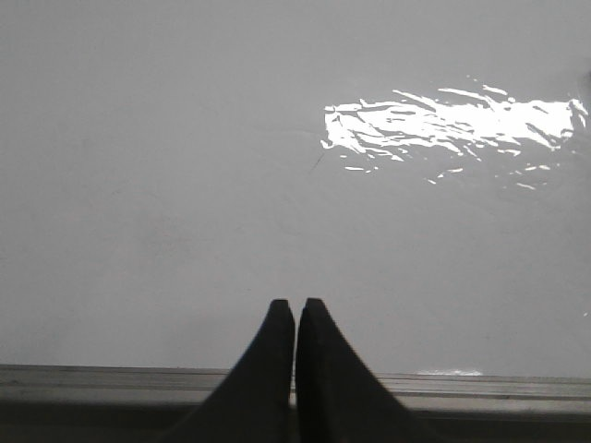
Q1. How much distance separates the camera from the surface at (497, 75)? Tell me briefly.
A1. I'd say 31.0 centimetres.

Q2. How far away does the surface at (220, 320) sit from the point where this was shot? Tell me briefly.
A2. The camera is 25.6 centimetres from the surface at (220, 320).

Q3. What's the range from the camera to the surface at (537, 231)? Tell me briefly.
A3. 27.5 centimetres.

